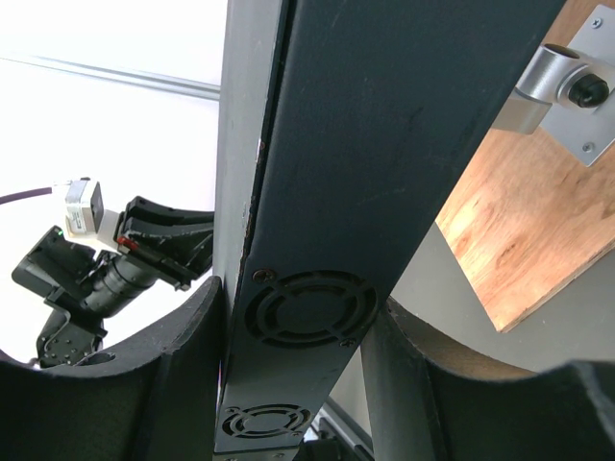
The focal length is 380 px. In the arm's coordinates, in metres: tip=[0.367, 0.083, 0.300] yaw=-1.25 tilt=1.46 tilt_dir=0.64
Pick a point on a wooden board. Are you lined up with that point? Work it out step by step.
Wooden board: at (526, 220)
Where the gripper would land if lowered vertically: right of the picture
Gap right in the picture ≈ -0.102 m
Gap up in the picture ≈ 0.108 m
Picture right, in the arm's axes = (cos(yaw), sin(yaw)) = (cos(-1.25), sin(-1.25)) = (0.315, -0.949)
Picture up, in the arm's axes = (-sin(yaw), cos(yaw)) = (0.949, 0.315)
Move = gap right × picture right + gap up × picture up = -0.102 × (0.315, -0.949) + 0.108 × (0.949, 0.315) = (0.070, 0.131) m
Target = tip + move = (0.367, 0.083) + (0.070, 0.131) = (0.437, 0.214) m
Length of the move = √(0.070² + 0.131²) = 0.149 m
Lined up (within 0.02 m)? 0.149 ≥ 0.02, so no
